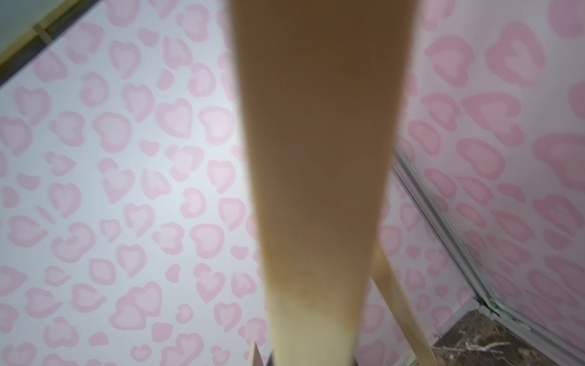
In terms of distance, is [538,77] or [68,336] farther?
[68,336]

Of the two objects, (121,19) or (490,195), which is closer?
(490,195)

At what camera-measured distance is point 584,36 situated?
0.595 ft

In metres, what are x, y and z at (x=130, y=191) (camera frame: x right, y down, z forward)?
(-0.319, 0.017, 0.515)

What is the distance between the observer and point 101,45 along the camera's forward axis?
491mm

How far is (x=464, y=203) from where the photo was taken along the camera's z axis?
0.439 metres

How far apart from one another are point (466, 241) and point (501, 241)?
10.6 cm

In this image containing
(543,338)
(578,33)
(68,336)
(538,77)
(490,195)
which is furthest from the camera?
(68,336)

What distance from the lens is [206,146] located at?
516 mm

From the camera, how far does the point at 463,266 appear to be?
545 millimetres

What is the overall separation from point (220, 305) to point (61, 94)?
486 millimetres

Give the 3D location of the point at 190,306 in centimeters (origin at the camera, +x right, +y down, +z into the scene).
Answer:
(-21.5, 24.7, 53.7)

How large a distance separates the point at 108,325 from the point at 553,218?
0.790 metres

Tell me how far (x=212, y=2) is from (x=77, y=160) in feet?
1.254

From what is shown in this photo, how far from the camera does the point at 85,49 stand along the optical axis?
490 millimetres

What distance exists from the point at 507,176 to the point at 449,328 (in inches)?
16.06

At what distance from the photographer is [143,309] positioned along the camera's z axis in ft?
1.745

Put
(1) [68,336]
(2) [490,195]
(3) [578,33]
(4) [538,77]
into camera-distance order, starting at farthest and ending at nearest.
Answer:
(1) [68,336] → (2) [490,195] → (4) [538,77] → (3) [578,33]

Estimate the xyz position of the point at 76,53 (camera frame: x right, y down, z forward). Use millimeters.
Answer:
(-392, -220, 490)

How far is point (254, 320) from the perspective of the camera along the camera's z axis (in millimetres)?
548

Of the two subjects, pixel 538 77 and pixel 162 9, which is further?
pixel 162 9

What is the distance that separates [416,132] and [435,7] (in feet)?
0.649

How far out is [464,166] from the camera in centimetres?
38.1
